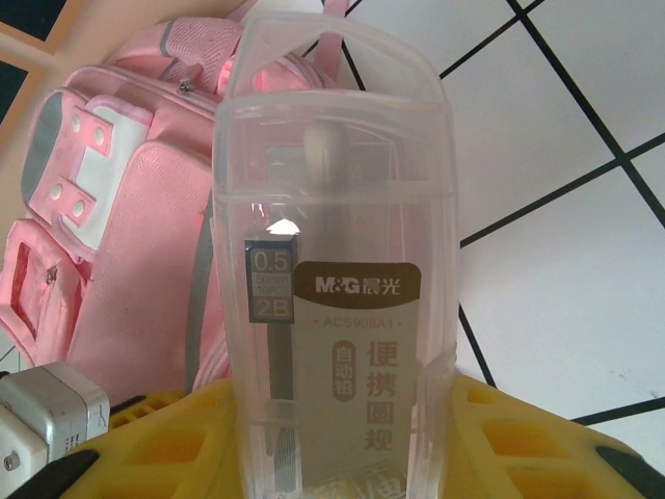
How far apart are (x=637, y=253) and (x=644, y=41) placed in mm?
99

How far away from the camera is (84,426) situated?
16.2cm

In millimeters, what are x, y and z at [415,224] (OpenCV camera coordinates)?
(16, -6, 77)

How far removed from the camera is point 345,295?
0.074m

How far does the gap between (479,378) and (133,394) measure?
216 mm

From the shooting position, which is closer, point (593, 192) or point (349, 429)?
point (349, 429)

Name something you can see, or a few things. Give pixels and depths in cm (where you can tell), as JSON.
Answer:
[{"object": "clear plastic case", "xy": [333, 208]}, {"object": "brown label", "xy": [356, 286], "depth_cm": 7.4}]

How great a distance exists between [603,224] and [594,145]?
39mm

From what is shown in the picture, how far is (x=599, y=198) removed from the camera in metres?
0.191

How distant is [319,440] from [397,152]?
0.189 feet

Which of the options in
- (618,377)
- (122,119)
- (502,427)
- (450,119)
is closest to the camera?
(502,427)

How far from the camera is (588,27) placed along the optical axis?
0.203 m

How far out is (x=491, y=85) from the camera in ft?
0.754

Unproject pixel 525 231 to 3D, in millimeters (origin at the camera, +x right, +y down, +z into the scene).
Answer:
(99, -12, 210)

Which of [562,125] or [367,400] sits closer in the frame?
[367,400]

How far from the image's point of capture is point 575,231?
7.70 inches

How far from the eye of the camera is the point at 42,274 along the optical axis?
1.148 feet

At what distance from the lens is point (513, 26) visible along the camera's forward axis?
8.89 inches
